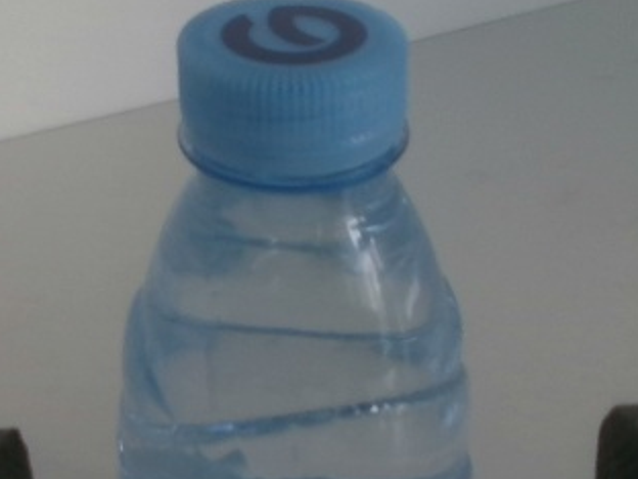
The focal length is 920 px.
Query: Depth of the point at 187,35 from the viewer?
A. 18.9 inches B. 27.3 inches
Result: A
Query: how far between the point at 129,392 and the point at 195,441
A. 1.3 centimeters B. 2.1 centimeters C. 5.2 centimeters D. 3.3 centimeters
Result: D
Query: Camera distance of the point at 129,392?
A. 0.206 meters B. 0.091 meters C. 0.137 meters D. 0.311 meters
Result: D
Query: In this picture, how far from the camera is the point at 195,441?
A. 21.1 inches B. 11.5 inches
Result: B
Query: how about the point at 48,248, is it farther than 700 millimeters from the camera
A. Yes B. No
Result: B
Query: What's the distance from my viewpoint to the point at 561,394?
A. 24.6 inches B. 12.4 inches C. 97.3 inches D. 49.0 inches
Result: B
